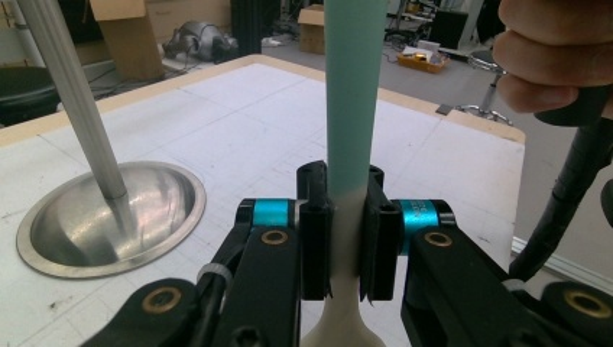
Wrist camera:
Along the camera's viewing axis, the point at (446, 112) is 54.5 centimetres out.
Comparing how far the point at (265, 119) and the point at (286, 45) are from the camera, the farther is the point at (286, 45).
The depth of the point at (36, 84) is 96.5 centimetres.
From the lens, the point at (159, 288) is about 5.8 centimetres away.
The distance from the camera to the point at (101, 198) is 28.2 centimetres.
